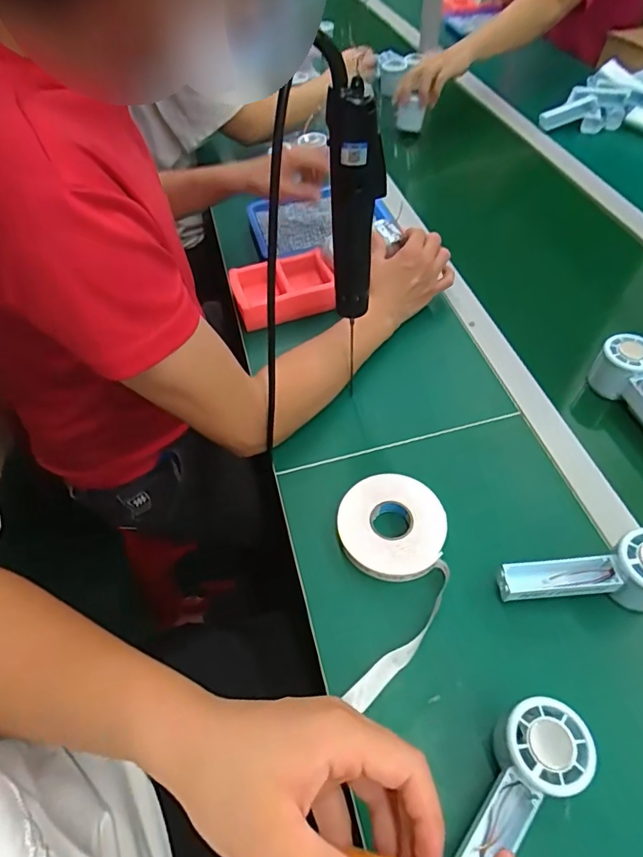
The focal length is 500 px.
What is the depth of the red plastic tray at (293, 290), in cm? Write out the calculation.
Edge pixels: (234, 301), (334, 278)
Physical size across the line of sight ≈ 14.8 cm
Apparent size = √((334 − 234)² + (301 − 278)²) = 103 px
Distance from the camera = focal length × physical size ÷ apparent size = 500 × 14.8 ÷ 103 = 71.8 cm
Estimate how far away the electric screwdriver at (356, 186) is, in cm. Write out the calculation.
Edge pixels: (353, 80), (363, 314)
Physical size across the line of sight ≈ 20.4 cm
Apparent size = √((363 − 353)² + (314 − 80)²) = 234 px
Distance from the camera = focal length × physical size ÷ apparent size = 500 × 20.4 ÷ 234 = 43.6 cm
